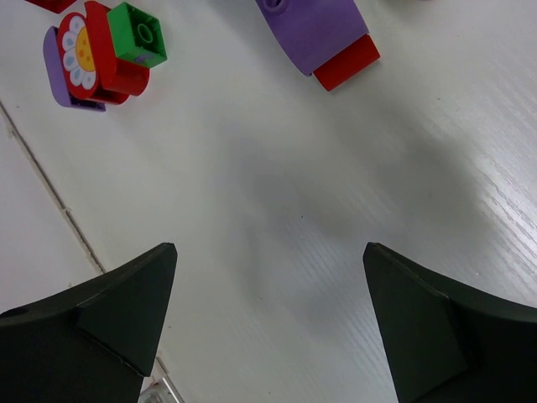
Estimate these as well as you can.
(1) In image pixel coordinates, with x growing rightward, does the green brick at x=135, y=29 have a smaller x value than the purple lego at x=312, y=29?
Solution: Yes
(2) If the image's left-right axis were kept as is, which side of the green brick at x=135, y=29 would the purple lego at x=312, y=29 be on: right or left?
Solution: Right
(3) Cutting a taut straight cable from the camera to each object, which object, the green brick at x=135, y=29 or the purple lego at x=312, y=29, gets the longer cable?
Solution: The green brick
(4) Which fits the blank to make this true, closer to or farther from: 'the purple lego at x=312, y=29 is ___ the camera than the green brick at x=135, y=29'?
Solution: Closer to
